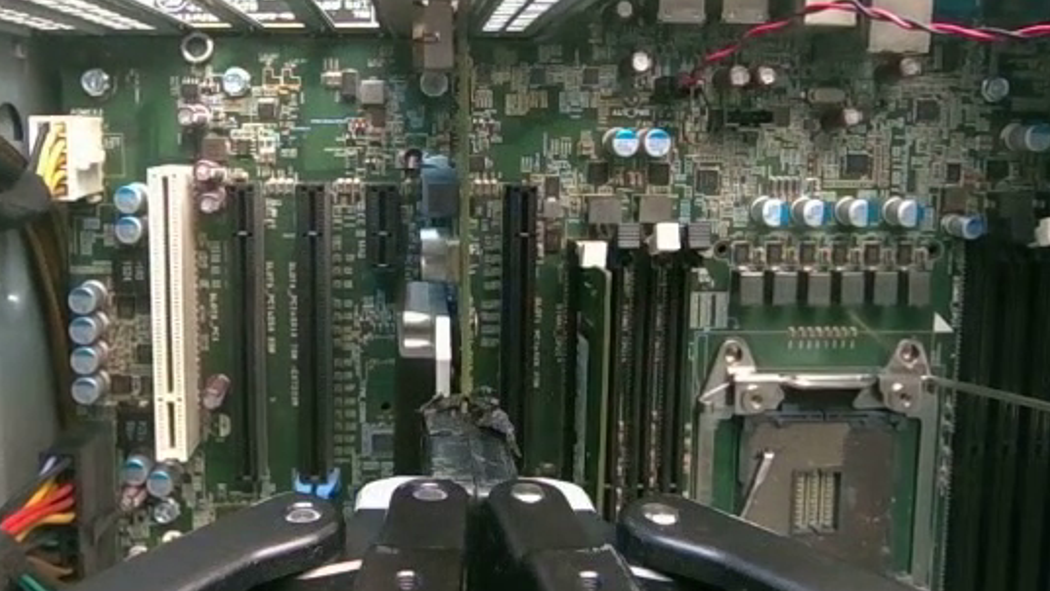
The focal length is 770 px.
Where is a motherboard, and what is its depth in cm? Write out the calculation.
Position in the image: (695, 259)
Endpoints: (71, 256), (958, 295)
Span in pixels = √((958 − 71)² + (295 − 256)²) = 888 px
True span ≈ 27.3 cm
Distance = focal length × true span / span in pixels = 770 × 27.3 / 888 = 23.7 cm
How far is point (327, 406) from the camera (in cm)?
23.4
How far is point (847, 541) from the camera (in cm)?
24.2
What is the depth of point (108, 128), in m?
0.228
